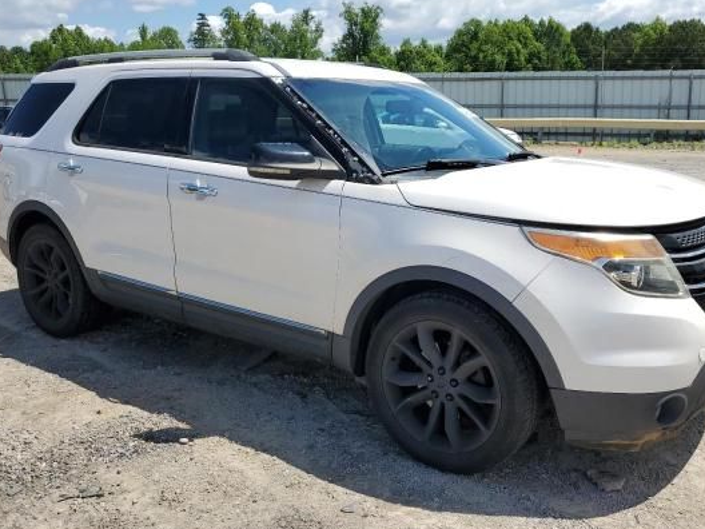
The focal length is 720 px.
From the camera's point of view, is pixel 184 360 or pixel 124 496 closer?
pixel 124 496

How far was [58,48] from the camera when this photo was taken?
7685cm

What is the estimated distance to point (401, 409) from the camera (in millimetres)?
3428

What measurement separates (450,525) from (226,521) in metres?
0.93

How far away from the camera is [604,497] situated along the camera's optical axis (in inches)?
124

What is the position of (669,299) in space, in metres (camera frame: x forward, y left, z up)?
(2.83, -1.27, -0.14)

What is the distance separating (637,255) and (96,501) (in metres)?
2.52

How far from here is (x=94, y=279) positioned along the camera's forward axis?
4833 millimetres

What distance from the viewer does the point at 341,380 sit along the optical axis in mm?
4475

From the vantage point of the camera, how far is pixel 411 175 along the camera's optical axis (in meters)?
3.51

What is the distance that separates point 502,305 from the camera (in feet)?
9.75

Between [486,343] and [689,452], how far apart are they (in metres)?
1.32

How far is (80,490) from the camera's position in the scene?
3.29 metres

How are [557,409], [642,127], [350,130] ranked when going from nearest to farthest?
[557,409] < [350,130] < [642,127]

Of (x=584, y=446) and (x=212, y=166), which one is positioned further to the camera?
(x=212, y=166)

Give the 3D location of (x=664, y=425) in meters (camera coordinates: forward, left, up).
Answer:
(2.91, -1.27, -0.66)

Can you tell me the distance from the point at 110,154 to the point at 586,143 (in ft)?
72.7

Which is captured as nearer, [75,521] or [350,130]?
[75,521]

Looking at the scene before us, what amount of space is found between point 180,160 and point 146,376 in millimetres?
1394

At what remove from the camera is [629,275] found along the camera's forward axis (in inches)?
111

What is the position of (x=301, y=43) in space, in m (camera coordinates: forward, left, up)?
(63.75, 4.56, 19.64)

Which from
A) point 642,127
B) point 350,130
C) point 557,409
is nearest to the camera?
point 557,409

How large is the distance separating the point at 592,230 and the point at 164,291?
260 cm
